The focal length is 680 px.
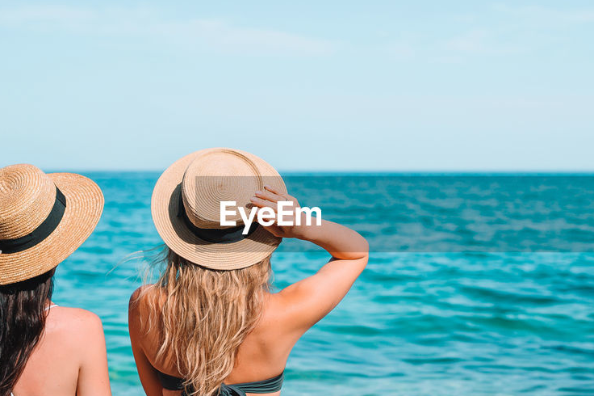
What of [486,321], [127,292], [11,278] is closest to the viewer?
[11,278]

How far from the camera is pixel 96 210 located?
2.74 meters

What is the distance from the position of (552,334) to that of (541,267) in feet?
19.1

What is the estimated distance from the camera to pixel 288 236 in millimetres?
2639

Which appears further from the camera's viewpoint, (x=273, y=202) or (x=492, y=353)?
(x=492, y=353)

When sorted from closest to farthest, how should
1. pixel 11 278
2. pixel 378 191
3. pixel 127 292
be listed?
pixel 11 278 < pixel 127 292 < pixel 378 191

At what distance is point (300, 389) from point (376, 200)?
111 feet

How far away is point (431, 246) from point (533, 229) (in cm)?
690

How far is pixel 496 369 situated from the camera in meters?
6.79

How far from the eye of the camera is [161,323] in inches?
103

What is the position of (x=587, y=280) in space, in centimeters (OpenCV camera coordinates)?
(546, 156, 1240)

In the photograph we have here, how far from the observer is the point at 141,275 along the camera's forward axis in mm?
2839

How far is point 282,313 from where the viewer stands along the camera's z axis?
8.43 ft

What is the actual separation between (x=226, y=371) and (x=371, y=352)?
17.2ft

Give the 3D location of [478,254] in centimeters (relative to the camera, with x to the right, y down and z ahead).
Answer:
(441, 138, 1617)

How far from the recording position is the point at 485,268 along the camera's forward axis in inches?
548

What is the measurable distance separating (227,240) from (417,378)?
4.53 m

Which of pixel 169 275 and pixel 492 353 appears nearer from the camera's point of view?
pixel 169 275

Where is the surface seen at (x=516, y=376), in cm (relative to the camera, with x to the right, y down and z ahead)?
(217, 176, 652)

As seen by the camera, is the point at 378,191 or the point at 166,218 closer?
the point at 166,218

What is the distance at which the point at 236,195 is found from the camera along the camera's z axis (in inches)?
99.2

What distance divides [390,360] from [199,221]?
522cm

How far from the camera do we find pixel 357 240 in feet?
8.84
